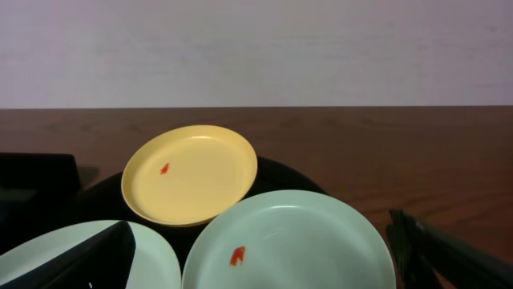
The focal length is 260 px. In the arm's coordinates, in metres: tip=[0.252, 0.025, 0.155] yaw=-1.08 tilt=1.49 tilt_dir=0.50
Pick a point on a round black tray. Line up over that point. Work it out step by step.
Round black tray: pixel (104, 193)
Where the gripper would land: below the picture
Offset right in the picture ≈ -0.213 m
Offset up in the picture ≈ 0.206 m
Picture right, in the arm's axes = (cos(yaw), sin(yaw)) = (cos(-1.08), sin(-1.08)) = (0.471, -0.882)
Picture up, in the arm's axes = (-sin(yaw), cos(yaw)) = (0.882, 0.471)
Move = offset right × picture right + offset up × picture up = -0.213 × (0.471, -0.882) + 0.206 × (0.882, 0.471) = (0.081, 0.285) m
Target = tip + move = (0.252, 0.025) + (0.081, 0.285) = (0.333, 0.310) m
Distance to move = √(0.081² + 0.285²) = 0.296 m
Lined up already (within 0.02 m)? 0.296 ≥ 0.02, so no
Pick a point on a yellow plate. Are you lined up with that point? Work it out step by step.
Yellow plate: pixel (192, 172)
Where the gripper would land: below the picture
Offset right in the picture ≈ -0.097 m
Offset up in the picture ≈ 0.239 m
Picture right, in the arm's axes = (cos(yaw), sin(yaw)) = (cos(-1.08), sin(-1.08)) = (0.471, -0.882)
Picture up, in the arm's axes = (-sin(yaw), cos(yaw)) = (0.882, 0.471)
Move = offset right × picture right + offset up × picture up = -0.097 × (0.471, -0.882) + 0.239 × (0.882, 0.471) = (0.165, 0.198) m
Target = tip + move = (0.252, 0.025) + (0.165, 0.198) = (0.417, 0.223) m
Distance to move = √(0.165² + 0.198²) = 0.258 m
Lined up (within 0.02 m)? 0.258 ≥ 0.02, so no
